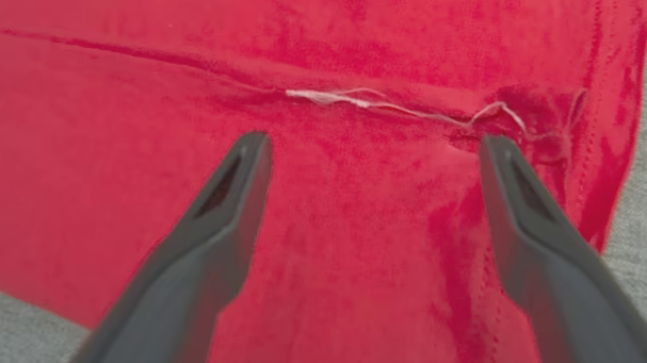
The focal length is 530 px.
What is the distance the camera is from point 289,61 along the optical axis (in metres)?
0.174

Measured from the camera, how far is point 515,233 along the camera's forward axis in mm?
83

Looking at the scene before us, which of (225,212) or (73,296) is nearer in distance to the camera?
(225,212)

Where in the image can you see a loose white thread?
[321,97]

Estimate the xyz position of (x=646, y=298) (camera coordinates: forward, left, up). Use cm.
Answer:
(13.7, -8.4, -3.1)

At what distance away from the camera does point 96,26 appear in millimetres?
199

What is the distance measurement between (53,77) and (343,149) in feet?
0.369

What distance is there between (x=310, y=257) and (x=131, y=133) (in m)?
0.076

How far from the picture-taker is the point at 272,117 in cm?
16.9

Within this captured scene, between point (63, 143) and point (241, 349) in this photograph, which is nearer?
point (241, 349)

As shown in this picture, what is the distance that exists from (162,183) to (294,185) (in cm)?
4.4

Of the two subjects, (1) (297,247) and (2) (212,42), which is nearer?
(1) (297,247)

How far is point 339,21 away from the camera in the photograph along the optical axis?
17.4 centimetres

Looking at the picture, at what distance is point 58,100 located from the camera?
18.9cm

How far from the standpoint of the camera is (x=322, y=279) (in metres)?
0.152

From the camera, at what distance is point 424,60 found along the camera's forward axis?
164 mm

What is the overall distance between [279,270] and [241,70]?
0.216 ft

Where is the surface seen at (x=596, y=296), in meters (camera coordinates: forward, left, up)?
(0.071, -0.036, -0.015)
